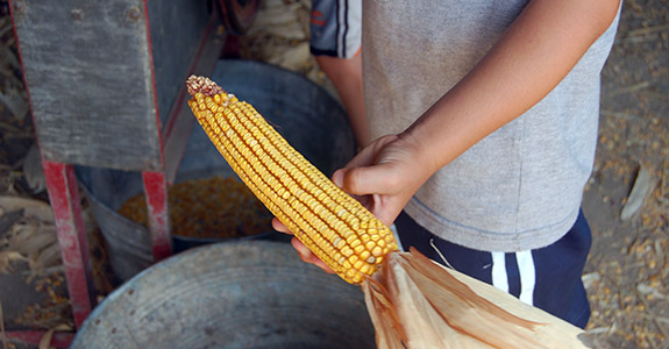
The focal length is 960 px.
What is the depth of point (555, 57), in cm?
103.2
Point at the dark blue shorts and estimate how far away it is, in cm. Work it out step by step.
Position in the image: (518, 268)
Endpoints: (399, 235), (583, 286)
Size in pixels = sqrt((583 - 399)^2 + (286 - 235)^2) = 191 px
Physical size: about 25.0 cm
Distance from the camera = focal length * physical size / size in pixels = 960 * 25.0 / 191 = 125.7 cm
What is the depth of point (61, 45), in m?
1.360
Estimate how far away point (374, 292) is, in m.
1.024
